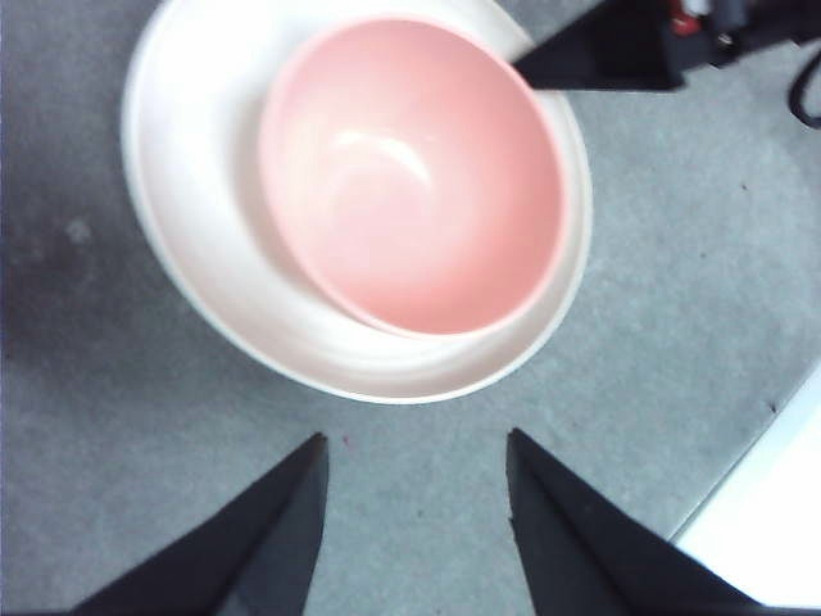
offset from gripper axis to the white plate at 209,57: Left: 0.090 m and up: 0.084 m.
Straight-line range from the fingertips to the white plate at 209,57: 0.204 m.
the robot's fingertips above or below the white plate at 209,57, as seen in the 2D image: Below.
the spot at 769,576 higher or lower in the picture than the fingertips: Lower.
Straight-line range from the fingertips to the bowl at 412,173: 0.192 m.
